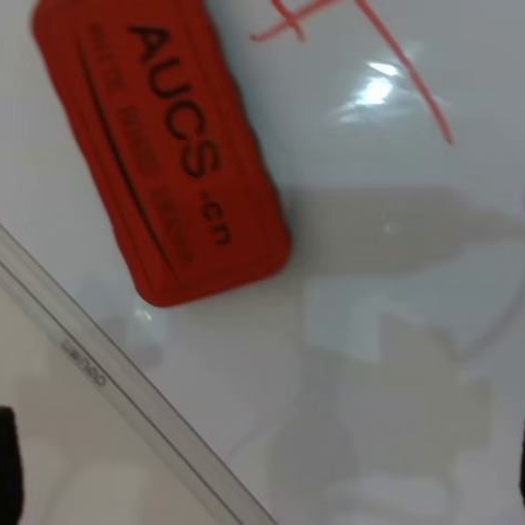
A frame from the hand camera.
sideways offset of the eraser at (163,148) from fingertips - left: 1.3 inches
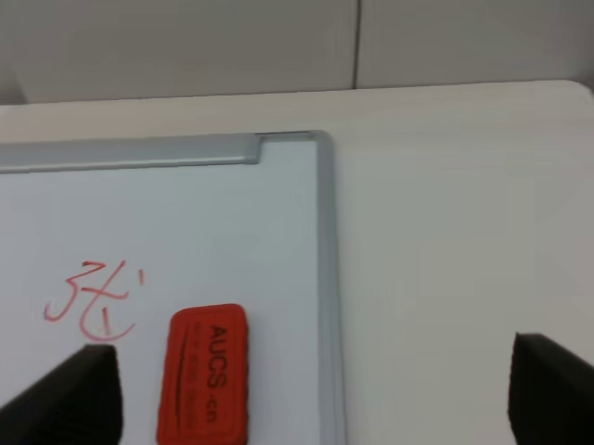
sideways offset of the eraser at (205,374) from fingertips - left: 2.6 inches
